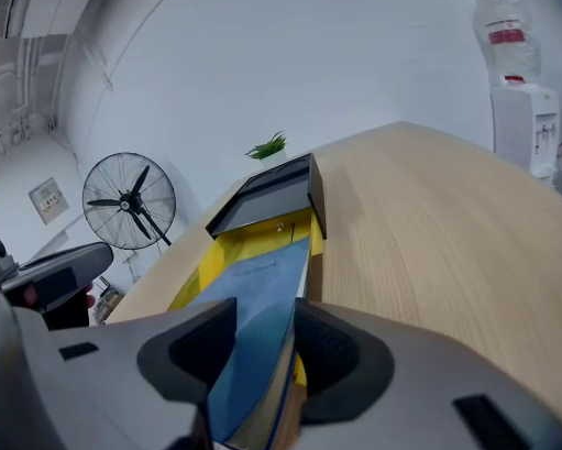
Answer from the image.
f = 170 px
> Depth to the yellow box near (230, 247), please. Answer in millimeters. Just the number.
319
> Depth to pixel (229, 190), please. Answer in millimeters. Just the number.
863
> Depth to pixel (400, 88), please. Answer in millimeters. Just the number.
534
